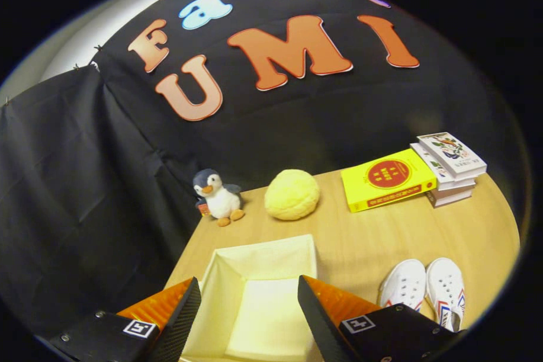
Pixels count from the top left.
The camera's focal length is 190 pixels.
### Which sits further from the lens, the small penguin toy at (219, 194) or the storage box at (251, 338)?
The small penguin toy.

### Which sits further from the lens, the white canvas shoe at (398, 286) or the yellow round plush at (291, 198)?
The yellow round plush.

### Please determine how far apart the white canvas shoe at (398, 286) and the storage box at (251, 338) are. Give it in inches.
12.2 in.

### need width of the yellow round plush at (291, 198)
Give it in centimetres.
15.4 cm.

